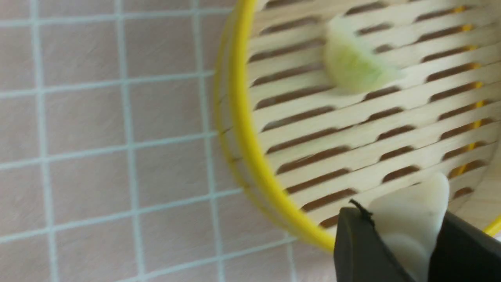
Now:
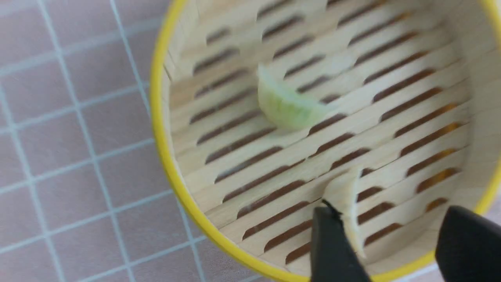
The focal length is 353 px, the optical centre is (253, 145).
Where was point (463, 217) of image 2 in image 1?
on the gripper
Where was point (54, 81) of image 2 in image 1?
out of view
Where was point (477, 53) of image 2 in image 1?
out of view
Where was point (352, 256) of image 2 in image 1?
on the gripper
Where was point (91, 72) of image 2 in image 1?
out of view
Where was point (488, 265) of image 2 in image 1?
on the gripper
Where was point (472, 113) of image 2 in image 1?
out of view
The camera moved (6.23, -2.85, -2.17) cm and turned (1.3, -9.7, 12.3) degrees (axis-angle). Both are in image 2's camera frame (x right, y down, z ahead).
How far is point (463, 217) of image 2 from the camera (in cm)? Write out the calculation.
Match in image 1: it moves with the camera, so can't triangulate
Depth: about 10.6 cm
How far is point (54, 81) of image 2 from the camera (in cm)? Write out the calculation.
Match in image 1: out of view, so can't triangulate
Depth: about 23.9 cm
